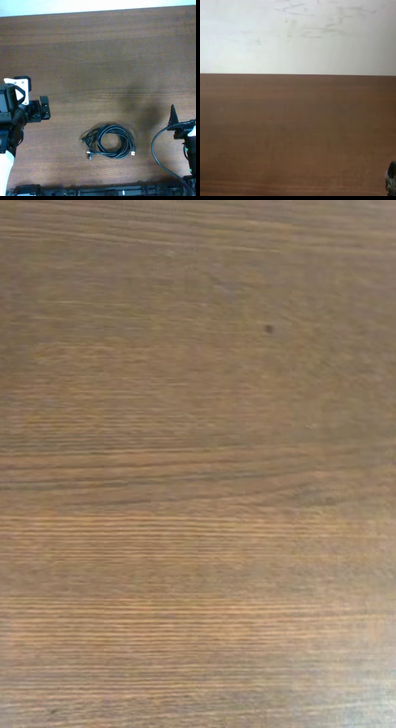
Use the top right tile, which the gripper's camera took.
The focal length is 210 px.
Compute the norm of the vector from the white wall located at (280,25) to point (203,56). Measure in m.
0.244m

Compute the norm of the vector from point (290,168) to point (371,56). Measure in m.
0.439m

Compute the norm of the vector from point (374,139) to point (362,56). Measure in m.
0.306m

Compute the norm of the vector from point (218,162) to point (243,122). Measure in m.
0.107m

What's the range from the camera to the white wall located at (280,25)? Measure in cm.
55.5cm

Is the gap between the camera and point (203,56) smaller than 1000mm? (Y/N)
Y

